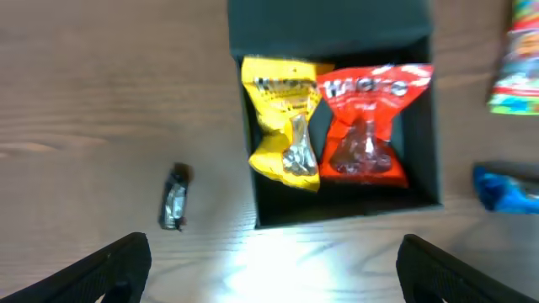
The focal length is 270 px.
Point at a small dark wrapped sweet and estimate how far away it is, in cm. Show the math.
Position in the image: (175, 198)
Endpoints: (170, 230), (179, 162)
Apparent span = √((179 − 170)² + (230 − 162)²) = 69 px
Physical span ≈ 8.7 cm
Depth = focal length × physical span / apparent span = 270 × 8.7 / 69 = 34.0 cm
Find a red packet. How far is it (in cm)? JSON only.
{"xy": [367, 118], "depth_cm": 29.3}
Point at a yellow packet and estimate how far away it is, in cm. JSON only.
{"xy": [285, 118], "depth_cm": 28.9}
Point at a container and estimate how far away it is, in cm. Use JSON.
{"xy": [328, 24], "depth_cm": 26.9}
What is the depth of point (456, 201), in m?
0.36
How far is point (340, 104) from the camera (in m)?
0.30
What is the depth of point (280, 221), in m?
0.29
